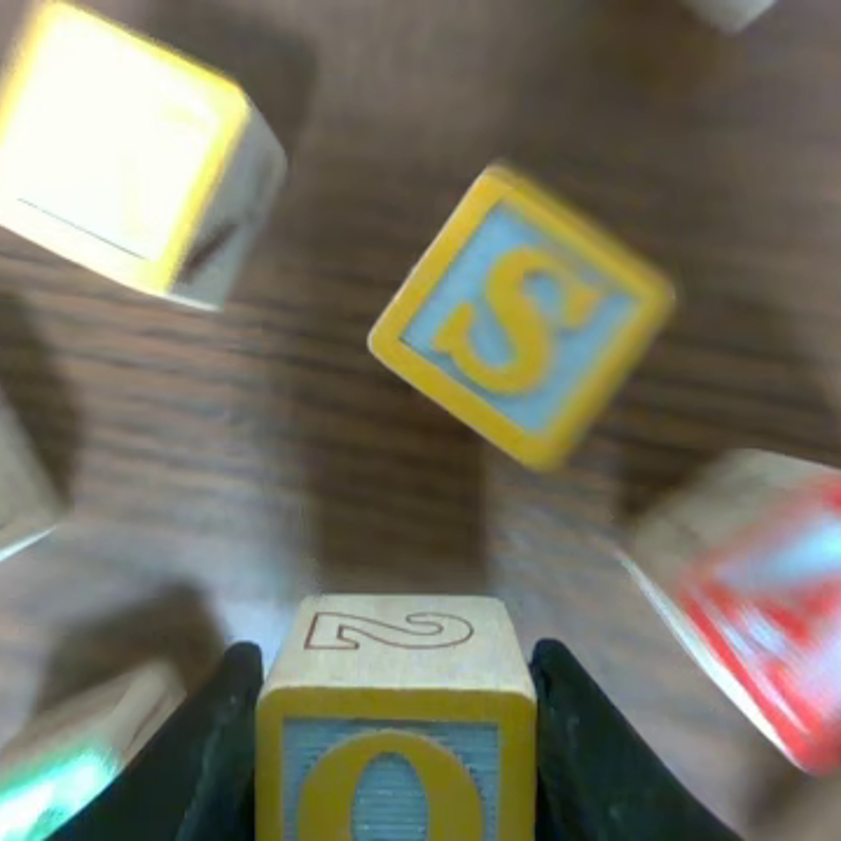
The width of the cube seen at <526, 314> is 3.1 cm.
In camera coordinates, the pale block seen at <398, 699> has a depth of 8.1 cm.
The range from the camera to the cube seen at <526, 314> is 10.1 cm.
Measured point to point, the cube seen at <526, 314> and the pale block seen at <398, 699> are 5.1 cm apart.
